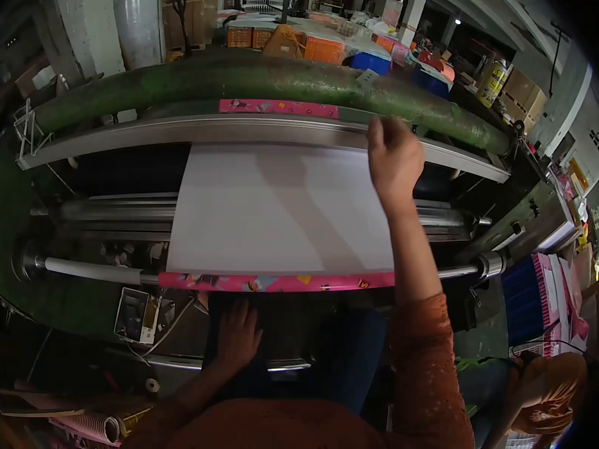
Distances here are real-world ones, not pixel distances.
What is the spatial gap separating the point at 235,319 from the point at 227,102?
76.2 centimetres

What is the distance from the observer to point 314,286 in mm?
362

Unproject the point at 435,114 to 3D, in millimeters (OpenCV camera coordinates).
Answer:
(264, -208, 345)

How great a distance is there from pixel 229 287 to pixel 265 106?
28.22 inches

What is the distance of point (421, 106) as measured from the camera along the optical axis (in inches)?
13.24

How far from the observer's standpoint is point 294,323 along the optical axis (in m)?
0.848

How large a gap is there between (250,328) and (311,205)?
28.4cm

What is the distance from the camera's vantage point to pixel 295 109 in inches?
32.10

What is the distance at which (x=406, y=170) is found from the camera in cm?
24.3

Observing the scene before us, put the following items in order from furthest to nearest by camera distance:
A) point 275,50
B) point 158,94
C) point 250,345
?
point 275,50 → point 250,345 → point 158,94

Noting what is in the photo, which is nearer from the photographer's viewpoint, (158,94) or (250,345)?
(158,94)

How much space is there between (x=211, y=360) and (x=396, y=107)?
1.975 feet

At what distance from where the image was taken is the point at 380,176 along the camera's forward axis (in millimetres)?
255

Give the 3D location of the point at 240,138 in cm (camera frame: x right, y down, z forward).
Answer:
(-8.4, -12.8, 31.3)

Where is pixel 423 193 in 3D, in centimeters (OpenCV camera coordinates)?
(37.6, -9.3, 61.6)

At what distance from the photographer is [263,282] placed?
1.148ft

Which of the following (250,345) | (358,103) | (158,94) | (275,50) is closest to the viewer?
(158,94)

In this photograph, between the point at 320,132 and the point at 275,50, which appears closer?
the point at 320,132

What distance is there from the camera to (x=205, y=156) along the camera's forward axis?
46.3 centimetres

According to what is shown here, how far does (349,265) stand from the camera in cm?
42.1

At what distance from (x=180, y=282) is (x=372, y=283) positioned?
0.324 metres

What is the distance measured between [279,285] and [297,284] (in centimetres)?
2.9
